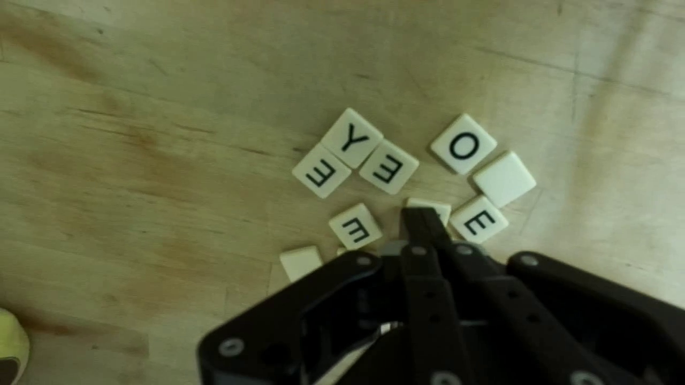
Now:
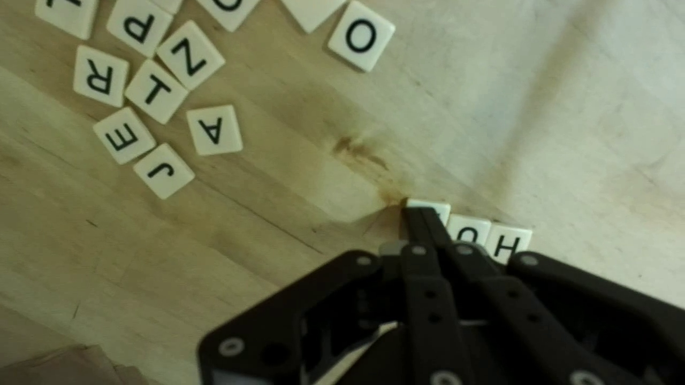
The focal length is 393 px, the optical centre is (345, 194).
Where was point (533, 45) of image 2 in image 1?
out of view
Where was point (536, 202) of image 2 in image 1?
out of view
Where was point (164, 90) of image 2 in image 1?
hidden
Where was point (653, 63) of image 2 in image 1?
out of view
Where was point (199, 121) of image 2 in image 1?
hidden
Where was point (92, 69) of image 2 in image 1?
hidden
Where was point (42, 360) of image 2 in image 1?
out of view
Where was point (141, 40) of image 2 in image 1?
hidden
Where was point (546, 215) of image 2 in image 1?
out of view
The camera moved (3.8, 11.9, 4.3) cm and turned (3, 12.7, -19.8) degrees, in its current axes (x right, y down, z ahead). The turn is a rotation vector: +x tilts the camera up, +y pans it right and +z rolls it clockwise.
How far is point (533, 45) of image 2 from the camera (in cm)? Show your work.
Match in image 1: out of view, so can't triangulate
Estimated depth ≈ 14.6 cm
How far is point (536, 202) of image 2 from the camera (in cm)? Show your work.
Match in image 1: out of view, so can't triangulate
Estimated depth ≈ 17.0 cm
